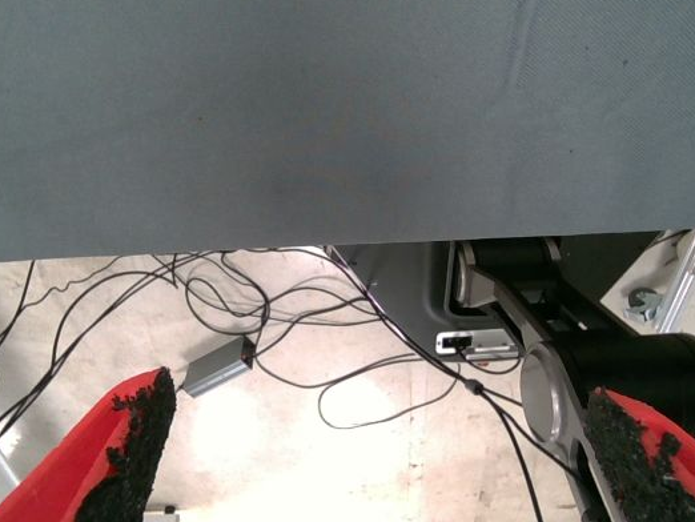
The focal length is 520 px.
Tell me the distance from the viewpoint to the surface at (167, 338).
A. 2.98 m
B. 1.43 m
-> B
Tell me the distance from the viewpoint to the surface at (234, 373).
A. 2.49 m
B. 0.79 m
C. 4.42 m
D. 1.41 m
-> D
Tell me the distance from the viewpoint to the surface at (378, 293).
A. 0.67 m
B. 0.31 m
C. 0.97 m
D. 0.46 m
-> C
Tell me the distance from the viewpoint to the surface at (160, 317).
A. 0.87 m
B. 1.38 m
-> B
